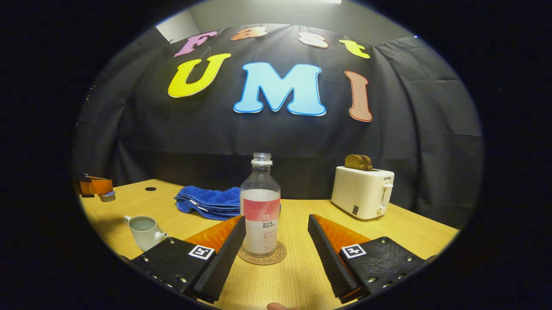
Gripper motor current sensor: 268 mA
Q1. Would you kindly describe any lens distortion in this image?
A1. Strong fisheye distortion with dark corners.

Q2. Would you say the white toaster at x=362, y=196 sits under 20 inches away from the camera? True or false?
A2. True

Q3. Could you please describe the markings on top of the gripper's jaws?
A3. Each jaw has a square black-and-white marker on it.

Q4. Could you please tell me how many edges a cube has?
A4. A cube has 12 edges.

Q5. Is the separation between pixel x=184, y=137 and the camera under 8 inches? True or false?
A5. False

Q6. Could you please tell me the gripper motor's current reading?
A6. The gripper motor's current reading is 268 mA.

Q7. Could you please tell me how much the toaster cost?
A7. I'm sorry, but the toaster's price can't be determined from the photo.

